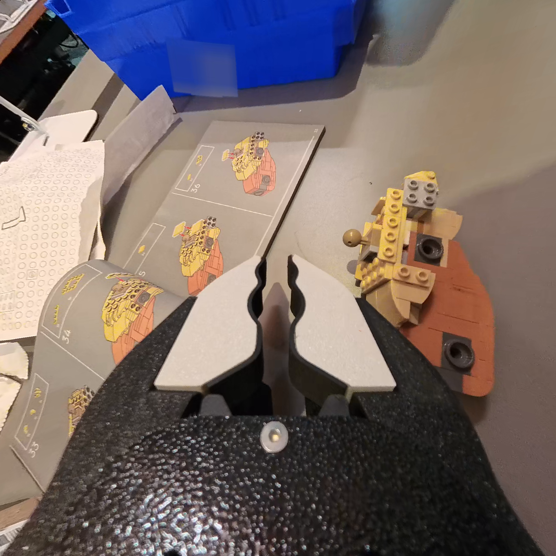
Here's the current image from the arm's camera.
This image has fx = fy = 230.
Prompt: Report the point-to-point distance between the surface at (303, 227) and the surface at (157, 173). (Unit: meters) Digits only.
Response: 0.182

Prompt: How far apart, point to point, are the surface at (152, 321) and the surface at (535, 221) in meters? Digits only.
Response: 0.229

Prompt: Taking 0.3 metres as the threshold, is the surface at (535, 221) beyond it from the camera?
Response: No

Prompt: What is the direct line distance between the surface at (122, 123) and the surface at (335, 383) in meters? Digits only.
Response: 0.307

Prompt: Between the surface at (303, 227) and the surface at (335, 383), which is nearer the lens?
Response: surface at (335, 383)

